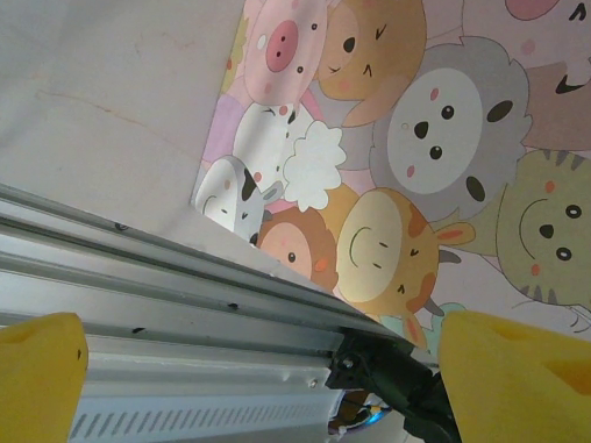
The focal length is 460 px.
### In the left-right direction, how far is the cartoon-print sheet seen at (x=418, y=141) from the fingers?
Right: 2.5 in.

### If we only count the gripper's forward direction, how far is the cartoon-print sheet seen at (x=418, y=141) from the fingertips?
4.0 in.

